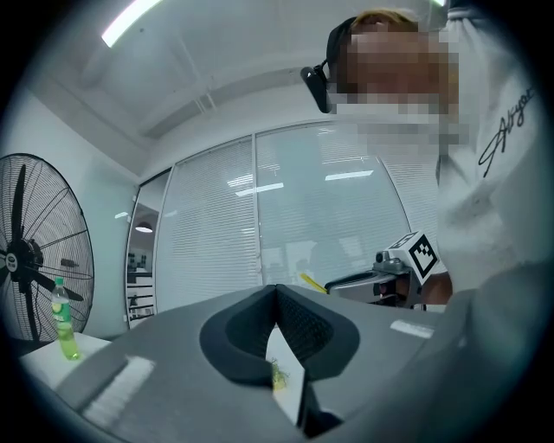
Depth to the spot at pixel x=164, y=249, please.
About 1028 mm.
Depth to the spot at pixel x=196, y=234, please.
About 1005 mm.
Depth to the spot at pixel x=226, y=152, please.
About 1249 mm.
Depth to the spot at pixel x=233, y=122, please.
About 1396 mm.
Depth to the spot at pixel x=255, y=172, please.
About 1069 mm.
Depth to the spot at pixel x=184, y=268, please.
About 927 mm.
